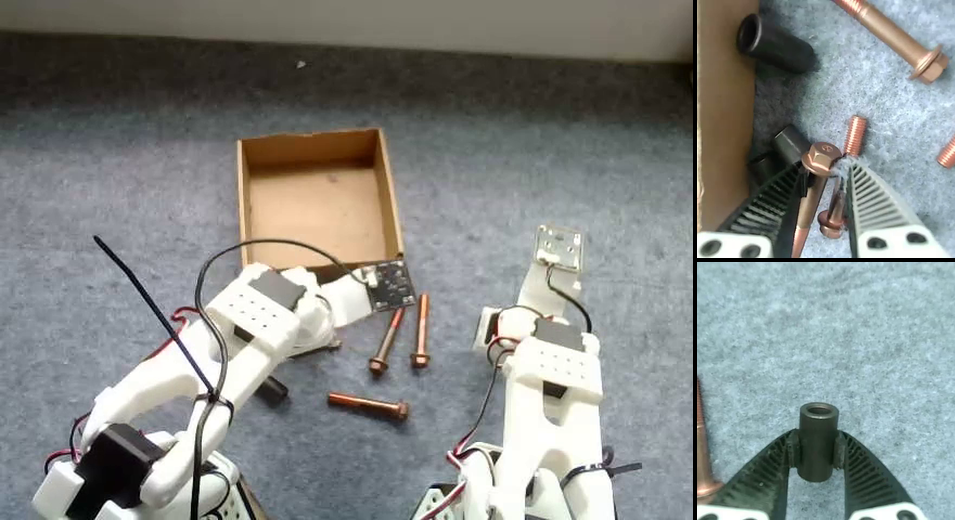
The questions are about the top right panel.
the nubby grey carpet seen at (897, 117) distance from viewpoint:
13.3 cm
the brown cardboard box seen at (713, 107)/the spot at (863, 159) farther from lens:
The spot at (863, 159)
the copper-coloured hex-flange bolt seen at (816, 183) camera depth:
12.2 cm
3D distance between the spot at (763, 93) and the brown cardboard box seen at (713, 107):
4.4 cm
the nubby grey carpet seen at (897, 117)–the spot at (863, 159) distance:
3.1 cm
the spot at (763, 93) camera distance:
14.5 cm
real distance the copper-coloured hex-flange bolt seen at (816, 183) to the spot at (785, 132):
3.3 cm
